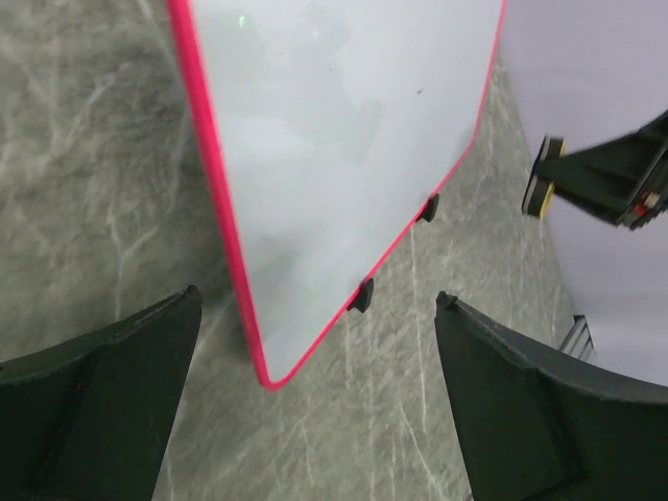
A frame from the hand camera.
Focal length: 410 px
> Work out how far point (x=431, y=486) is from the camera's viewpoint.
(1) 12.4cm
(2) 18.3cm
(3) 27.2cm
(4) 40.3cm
(4) 40.3cm
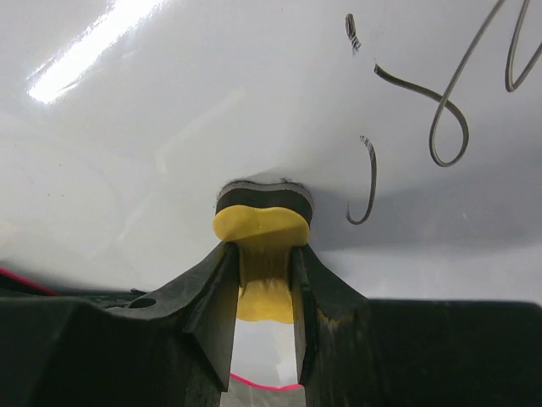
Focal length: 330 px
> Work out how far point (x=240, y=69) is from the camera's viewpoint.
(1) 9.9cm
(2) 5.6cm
(1) 9.9cm
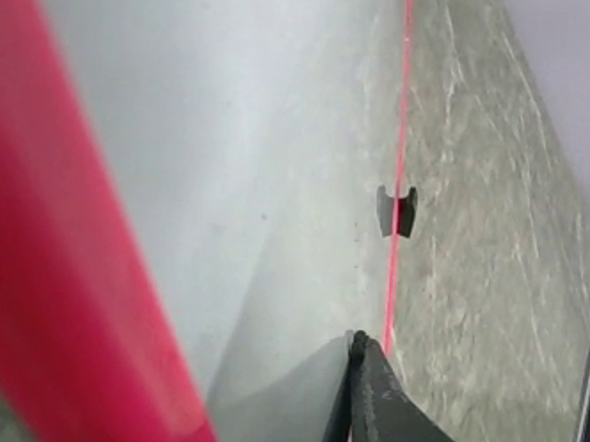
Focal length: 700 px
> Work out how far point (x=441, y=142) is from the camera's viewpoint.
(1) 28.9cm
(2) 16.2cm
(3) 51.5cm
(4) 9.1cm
(3) 51.5cm
